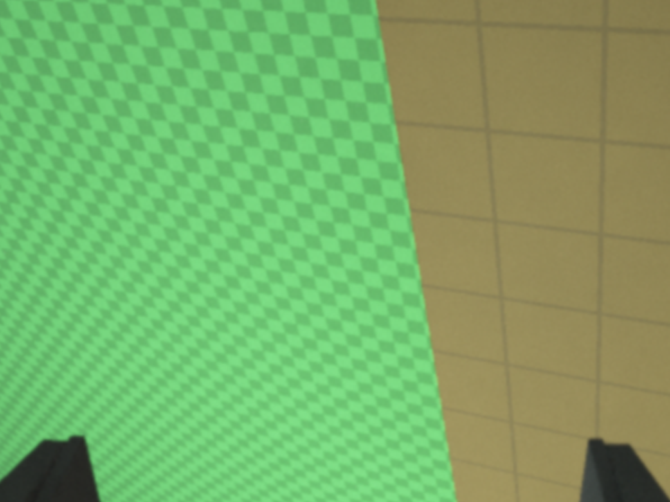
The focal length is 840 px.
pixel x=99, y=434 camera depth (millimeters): 2199
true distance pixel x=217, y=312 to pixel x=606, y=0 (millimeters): 1389
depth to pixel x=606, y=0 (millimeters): 300
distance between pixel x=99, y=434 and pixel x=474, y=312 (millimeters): 1933
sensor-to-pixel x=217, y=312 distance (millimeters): 1635
